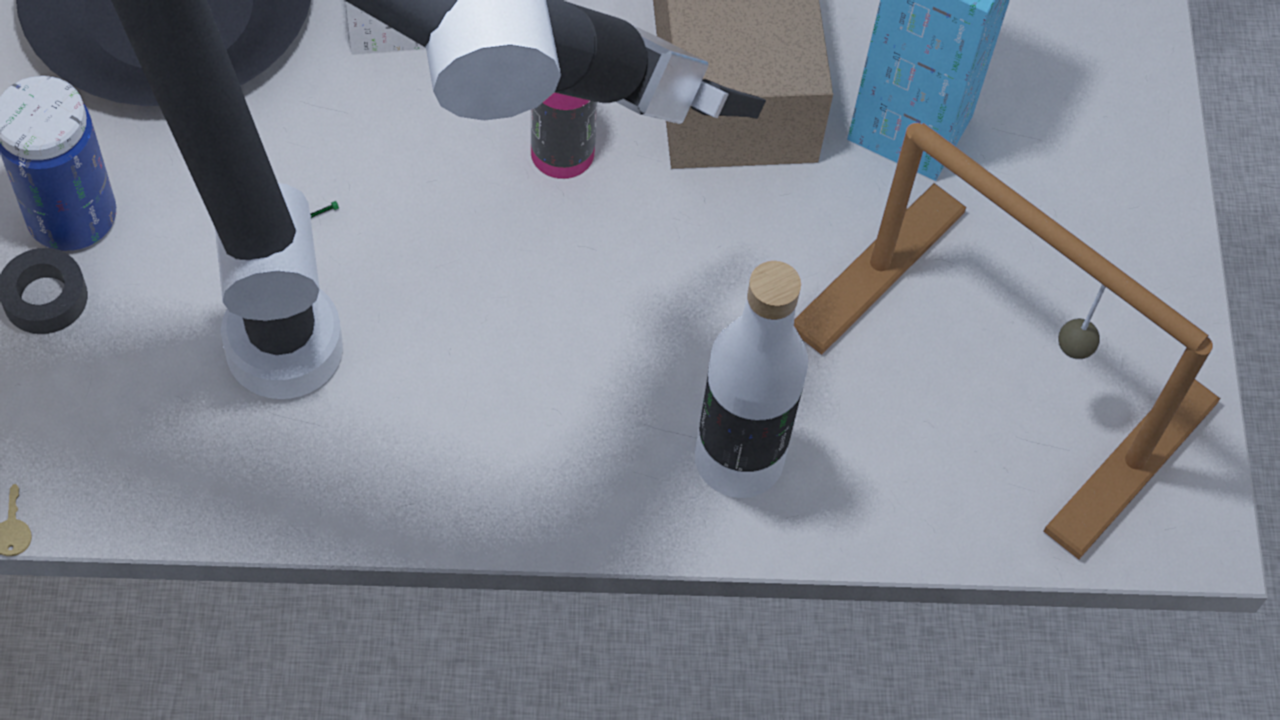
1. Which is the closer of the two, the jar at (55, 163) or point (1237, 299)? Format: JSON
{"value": "jar at (55, 163)"}
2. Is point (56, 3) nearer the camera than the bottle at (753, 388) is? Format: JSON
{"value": false}
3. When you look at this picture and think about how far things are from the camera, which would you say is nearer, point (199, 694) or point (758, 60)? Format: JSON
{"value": "point (758, 60)"}
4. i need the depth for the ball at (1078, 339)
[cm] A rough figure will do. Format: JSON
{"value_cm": 141}
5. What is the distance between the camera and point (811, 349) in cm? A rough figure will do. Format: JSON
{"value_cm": 151}
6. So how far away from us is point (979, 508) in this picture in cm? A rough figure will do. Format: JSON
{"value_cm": 146}
